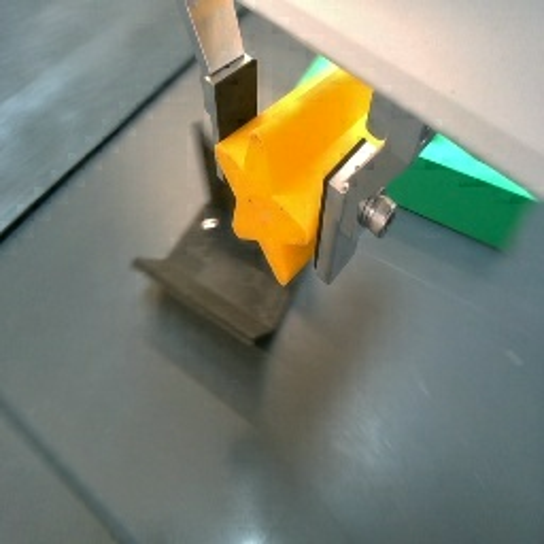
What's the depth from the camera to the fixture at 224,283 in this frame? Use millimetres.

~299 millimetres

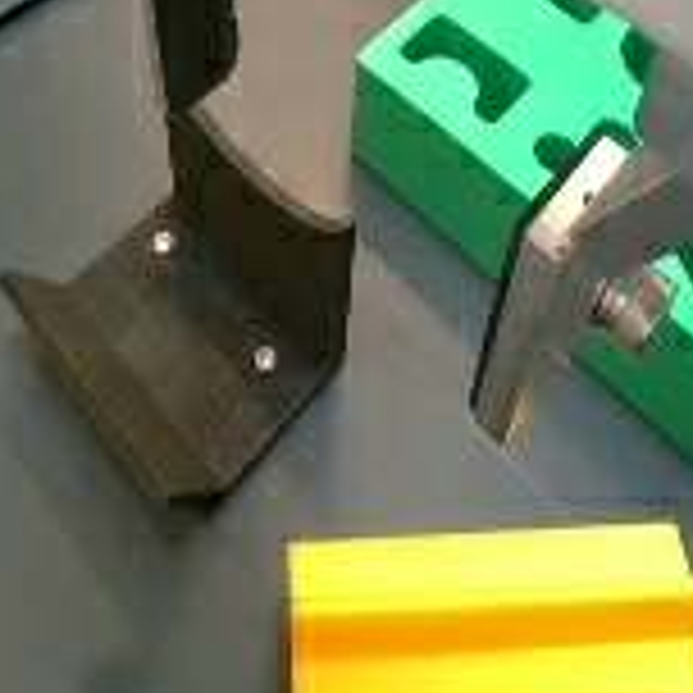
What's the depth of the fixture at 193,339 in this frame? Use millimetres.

~337 millimetres

